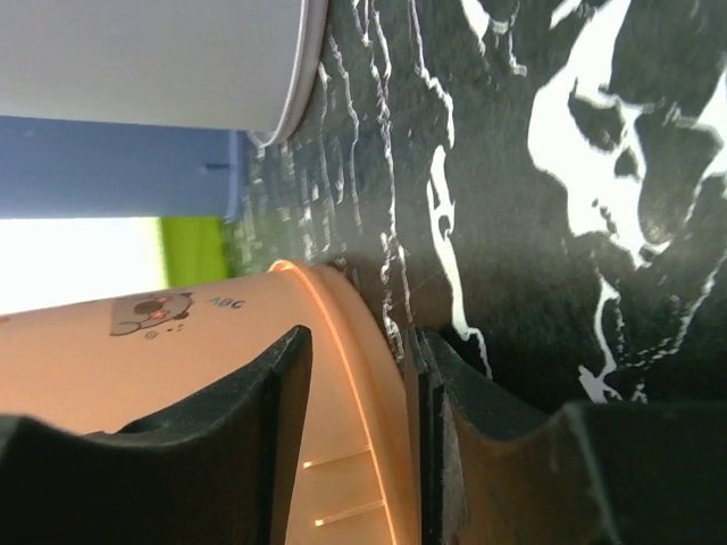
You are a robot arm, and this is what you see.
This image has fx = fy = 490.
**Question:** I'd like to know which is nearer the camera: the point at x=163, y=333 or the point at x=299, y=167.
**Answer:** point at x=163, y=333

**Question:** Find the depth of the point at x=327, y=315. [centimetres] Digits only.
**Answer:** 18.9

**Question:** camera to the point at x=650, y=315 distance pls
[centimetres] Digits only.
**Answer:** 7.8

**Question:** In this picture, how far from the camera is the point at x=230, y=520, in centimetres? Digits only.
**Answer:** 6.7

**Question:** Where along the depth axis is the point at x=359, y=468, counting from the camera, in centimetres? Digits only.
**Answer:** 15.3

